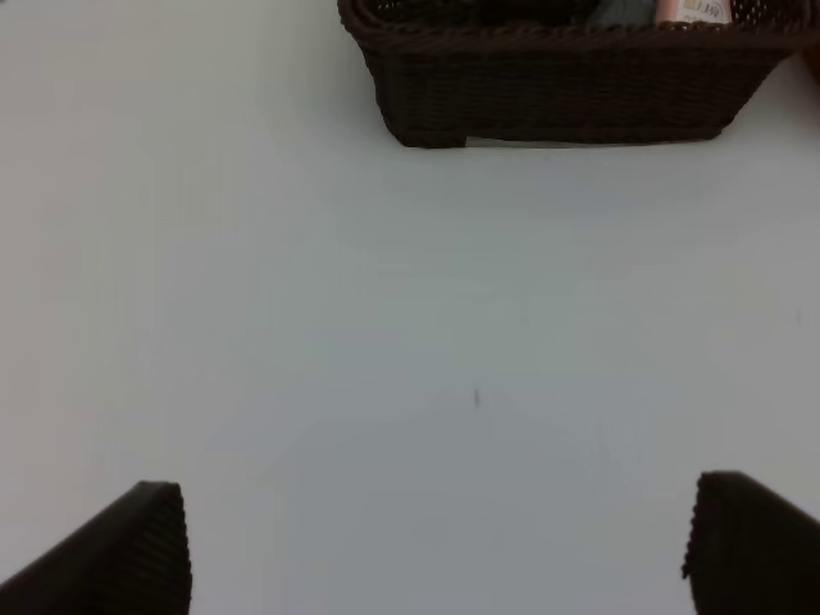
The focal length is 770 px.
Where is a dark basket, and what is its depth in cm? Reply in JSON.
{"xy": [565, 90], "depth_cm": 48.6}
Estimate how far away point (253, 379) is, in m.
0.408
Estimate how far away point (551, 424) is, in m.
0.399
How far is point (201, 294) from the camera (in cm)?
44.3
